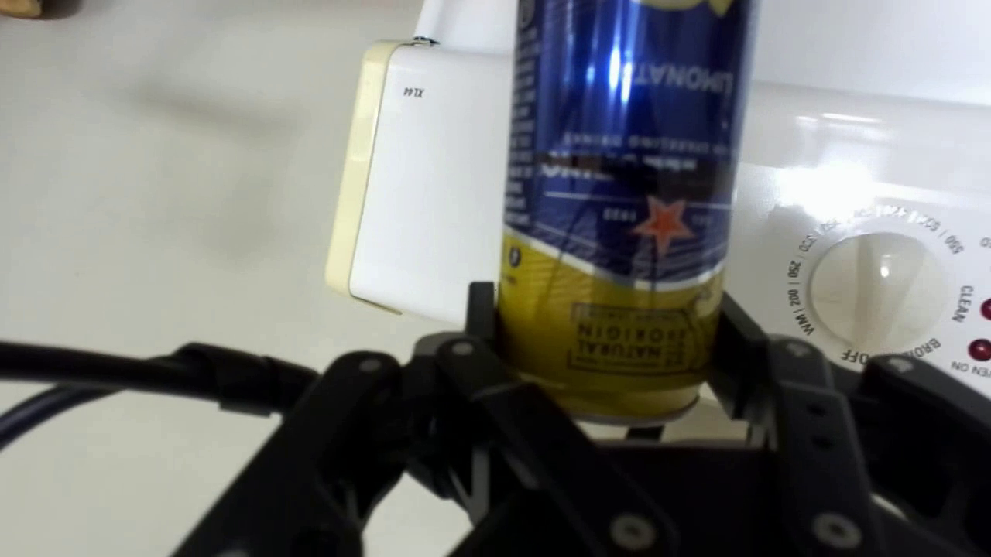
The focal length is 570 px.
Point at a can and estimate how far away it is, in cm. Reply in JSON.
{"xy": [631, 70], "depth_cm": 12.8}
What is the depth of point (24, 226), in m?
0.790
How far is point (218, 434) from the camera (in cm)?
63.9
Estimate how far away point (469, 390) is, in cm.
11.2
